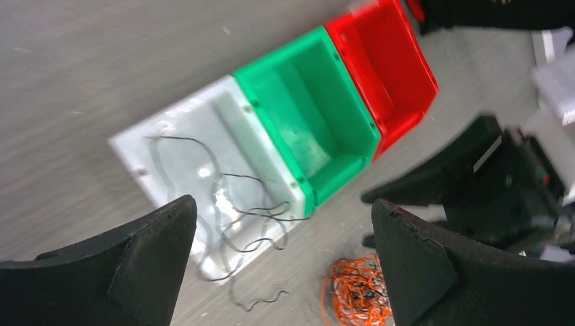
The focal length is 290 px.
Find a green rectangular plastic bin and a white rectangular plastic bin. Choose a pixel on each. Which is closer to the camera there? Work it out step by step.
Green rectangular plastic bin: pixel (296, 83), depth ≈ 39.0 cm
White rectangular plastic bin: pixel (170, 164), depth ≈ 32.7 cm
Comparison: 32.7 < 39.0
Answer: white rectangular plastic bin
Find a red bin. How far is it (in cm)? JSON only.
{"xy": [372, 37], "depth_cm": 41.8}
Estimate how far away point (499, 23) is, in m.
0.395
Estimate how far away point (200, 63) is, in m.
0.343
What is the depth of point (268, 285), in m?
0.373
